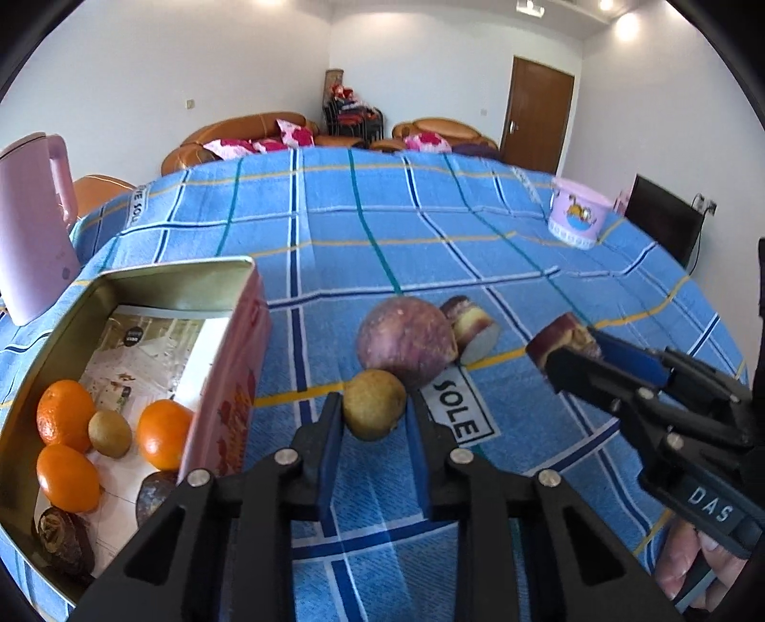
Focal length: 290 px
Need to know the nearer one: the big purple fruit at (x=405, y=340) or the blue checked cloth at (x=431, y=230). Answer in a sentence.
It's the big purple fruit.
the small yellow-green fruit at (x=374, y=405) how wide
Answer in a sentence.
It measures about 24 mm.
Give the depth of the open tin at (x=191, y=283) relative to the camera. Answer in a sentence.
It's about 169 mm away.
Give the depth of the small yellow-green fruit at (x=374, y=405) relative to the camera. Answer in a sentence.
That's 105 mm.
